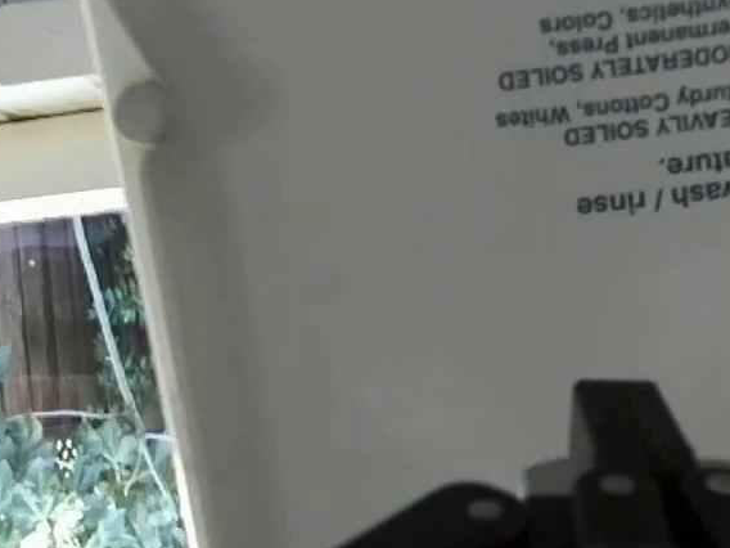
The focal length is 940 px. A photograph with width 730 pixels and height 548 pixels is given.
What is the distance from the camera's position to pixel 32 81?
0.54 m

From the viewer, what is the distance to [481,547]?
0.357ft

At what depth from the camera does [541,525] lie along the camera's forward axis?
122 millimetres

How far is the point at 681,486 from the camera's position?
0.403 feet

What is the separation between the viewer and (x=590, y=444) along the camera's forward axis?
14.0cm

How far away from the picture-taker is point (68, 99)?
1.852 ft
